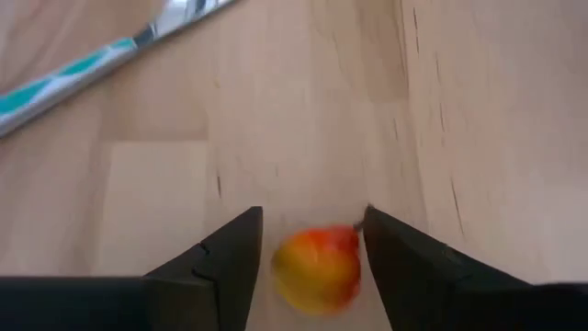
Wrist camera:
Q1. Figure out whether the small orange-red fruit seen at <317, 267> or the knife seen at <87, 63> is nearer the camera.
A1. the small orange-red fruit

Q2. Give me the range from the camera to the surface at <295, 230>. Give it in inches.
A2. 5 in

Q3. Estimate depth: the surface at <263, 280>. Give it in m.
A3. 0.12 m

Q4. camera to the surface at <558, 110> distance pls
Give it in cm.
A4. 14 cm

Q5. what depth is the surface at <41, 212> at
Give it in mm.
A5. 118 mm

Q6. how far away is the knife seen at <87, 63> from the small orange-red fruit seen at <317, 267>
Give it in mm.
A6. 128 mm

